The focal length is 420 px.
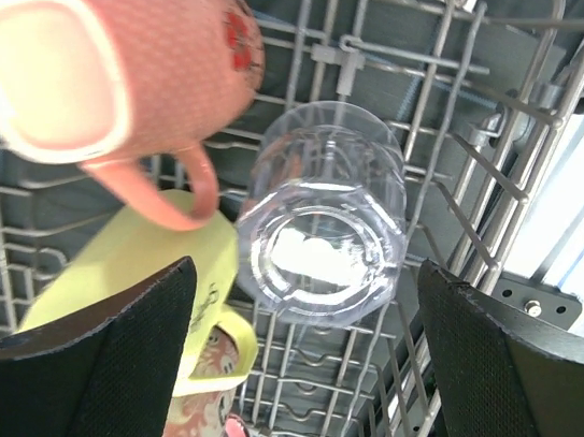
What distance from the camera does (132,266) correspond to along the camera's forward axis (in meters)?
0.18

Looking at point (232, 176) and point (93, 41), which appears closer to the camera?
point (93, 41)

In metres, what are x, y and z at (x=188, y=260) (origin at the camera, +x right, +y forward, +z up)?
(-0.035, 0.144, -0.014)

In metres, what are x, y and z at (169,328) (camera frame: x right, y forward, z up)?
(-0.035, 0.122, -0.031)

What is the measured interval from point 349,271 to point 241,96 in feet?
0.32

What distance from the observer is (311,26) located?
210 millimetres

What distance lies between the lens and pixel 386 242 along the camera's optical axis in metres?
0.16

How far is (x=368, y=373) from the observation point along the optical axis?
0.30 meters

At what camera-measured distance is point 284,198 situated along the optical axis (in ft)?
0.51

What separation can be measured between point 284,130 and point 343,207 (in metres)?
0.06

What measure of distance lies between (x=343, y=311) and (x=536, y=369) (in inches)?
4.01

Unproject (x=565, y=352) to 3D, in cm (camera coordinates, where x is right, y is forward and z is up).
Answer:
(4.6, 6.8, -2.3)

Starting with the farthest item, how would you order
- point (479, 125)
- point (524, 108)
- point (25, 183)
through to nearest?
point (25, 183)
point (479, 125)
point (524, 108)

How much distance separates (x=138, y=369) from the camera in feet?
0.34

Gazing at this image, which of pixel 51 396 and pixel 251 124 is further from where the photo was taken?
pixel 251 124

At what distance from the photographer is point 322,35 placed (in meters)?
0.21

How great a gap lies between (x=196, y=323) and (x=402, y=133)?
0.14 meters

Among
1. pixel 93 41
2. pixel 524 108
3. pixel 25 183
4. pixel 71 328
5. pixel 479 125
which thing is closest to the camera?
pixel 71 328

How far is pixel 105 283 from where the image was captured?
17.2cm

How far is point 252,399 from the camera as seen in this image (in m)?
0.33

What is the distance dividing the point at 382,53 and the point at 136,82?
5.32 inches

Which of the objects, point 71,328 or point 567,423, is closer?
point 567,423
